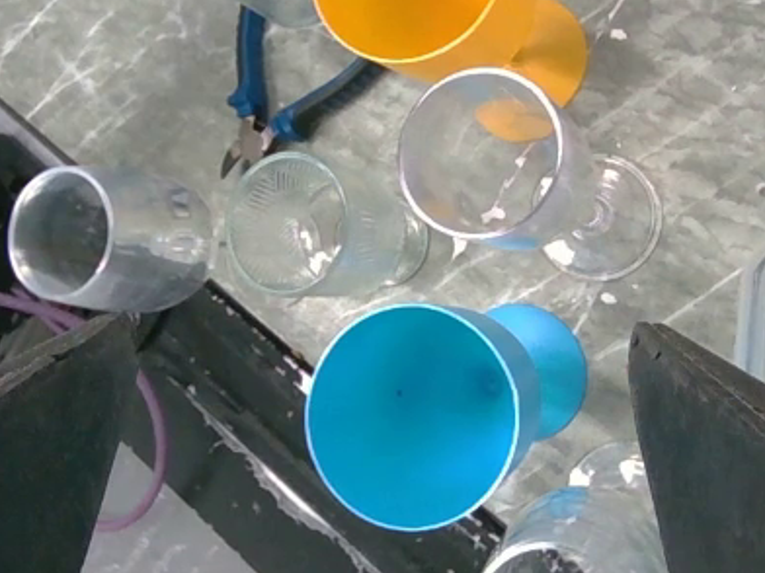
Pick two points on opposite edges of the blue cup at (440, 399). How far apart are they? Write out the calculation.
Physical span ≈ 8.5 cm
Endpoints: (363, 317), (508, 473)
Span in the image = √((508 − 363)² + (473 − 317)²) = 213 px
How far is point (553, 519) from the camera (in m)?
0.29
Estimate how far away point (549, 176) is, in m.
0.26
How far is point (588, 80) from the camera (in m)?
0.46
